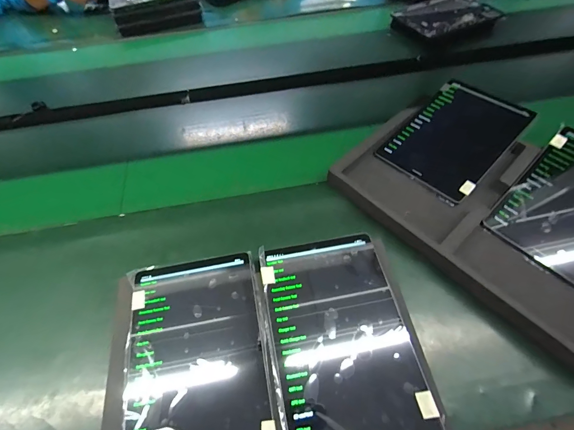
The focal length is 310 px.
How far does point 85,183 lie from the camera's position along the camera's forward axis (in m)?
0.566

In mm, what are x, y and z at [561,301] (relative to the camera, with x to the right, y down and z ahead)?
(371, 117, 435)

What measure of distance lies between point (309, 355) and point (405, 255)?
0.216m

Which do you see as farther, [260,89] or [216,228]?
[260,89]

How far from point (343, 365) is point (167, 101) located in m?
0.646

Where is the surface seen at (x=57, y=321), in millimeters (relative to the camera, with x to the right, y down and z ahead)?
(-324, 150, 420)

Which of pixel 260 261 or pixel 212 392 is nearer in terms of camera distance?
pixel 212 392

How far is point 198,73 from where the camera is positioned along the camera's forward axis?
99.7 centimetres

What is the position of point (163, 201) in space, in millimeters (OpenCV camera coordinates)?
(-224, -25, 544)

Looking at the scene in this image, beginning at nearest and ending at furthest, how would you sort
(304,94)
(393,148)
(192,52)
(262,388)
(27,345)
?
(262,388) < (27,345) < (393,148) < (304,94) < (192,52)

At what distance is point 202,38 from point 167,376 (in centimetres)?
94.7

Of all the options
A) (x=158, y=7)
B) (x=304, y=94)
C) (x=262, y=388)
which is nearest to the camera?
(x=262, y=388)

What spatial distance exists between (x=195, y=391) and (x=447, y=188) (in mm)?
474

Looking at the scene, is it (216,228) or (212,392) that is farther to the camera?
(216,228)

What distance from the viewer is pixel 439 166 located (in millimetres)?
540

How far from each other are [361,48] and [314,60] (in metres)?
0.138

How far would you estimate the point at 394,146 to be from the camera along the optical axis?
1.872ft

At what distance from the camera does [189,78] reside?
1003 mm

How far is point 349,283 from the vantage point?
0.420 metres

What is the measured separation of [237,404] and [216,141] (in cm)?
47.3

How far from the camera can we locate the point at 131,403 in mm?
350

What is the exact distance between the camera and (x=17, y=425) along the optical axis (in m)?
0.363

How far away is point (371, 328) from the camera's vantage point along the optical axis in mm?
390
